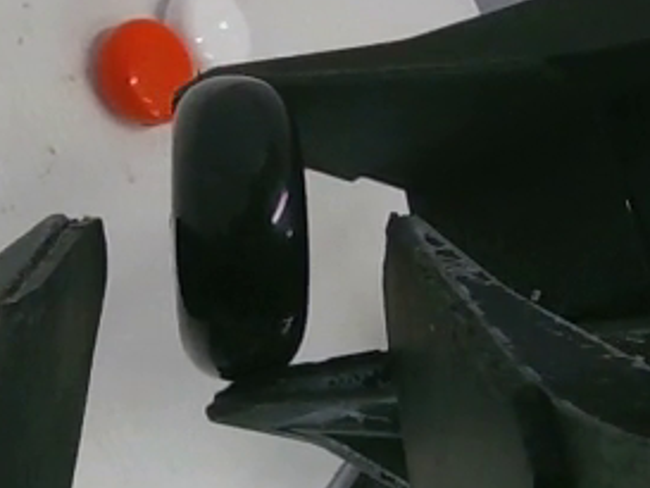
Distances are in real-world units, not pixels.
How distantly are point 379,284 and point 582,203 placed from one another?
1.142 feet

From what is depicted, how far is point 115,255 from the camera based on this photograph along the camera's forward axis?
394 mm

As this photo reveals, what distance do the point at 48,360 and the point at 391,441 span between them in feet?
0.256

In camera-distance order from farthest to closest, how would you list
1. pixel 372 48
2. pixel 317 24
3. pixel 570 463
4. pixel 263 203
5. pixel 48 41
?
pixel 317 24 → pixel 48 41 → pixel 372 48 → pixel 263 203 → pixel 570 463

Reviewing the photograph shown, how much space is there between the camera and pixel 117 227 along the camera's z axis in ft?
1.305

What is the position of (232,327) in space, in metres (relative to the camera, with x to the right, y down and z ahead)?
(-0.014, 0.012, 0.139)

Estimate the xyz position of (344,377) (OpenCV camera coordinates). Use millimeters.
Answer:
(3, 20, 148)

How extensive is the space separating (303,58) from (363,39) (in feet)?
1.382

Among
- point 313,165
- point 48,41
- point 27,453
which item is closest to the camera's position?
point 27,453

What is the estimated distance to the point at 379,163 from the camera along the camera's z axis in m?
0.204

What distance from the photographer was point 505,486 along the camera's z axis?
8.2 centimetres

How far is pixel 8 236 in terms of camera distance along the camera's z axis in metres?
0.354

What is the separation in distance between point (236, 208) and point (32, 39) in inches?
10.81

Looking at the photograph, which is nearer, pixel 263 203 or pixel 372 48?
pixel 263 203

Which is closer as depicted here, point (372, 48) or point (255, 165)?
point (255, 165)

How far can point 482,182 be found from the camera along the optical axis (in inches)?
8.48

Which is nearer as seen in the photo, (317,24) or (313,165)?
(313,165)

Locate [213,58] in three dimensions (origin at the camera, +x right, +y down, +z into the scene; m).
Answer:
(-0.054, -0.089, 0.440)

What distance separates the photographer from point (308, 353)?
0.487 m

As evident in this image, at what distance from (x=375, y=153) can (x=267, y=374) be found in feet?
0.224

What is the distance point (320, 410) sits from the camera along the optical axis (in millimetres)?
150

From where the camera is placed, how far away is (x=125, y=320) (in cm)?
39.4

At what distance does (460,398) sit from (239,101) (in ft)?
0.208
